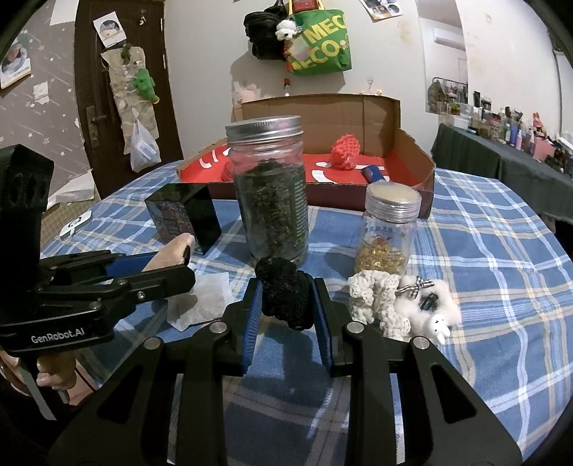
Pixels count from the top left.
Operator: I'd like the distance from the camera to the spot at (136,116).
A: 41.1 in B: 29.2 in C: 57.8 in D: 20.8 in
Robot: A
Operator: How far are the spot at (136,116) and the spot at (311,96) from each other?
A: 49.6 in B: 246.2 in C: 144.3 in D: 84.6 in
Robot: A
Operator: Quick one: depth of the spot at (311,96)?
A: 4.8 in B: 2.6 in C: 16.3 in D: 8.8 in
Robot: C
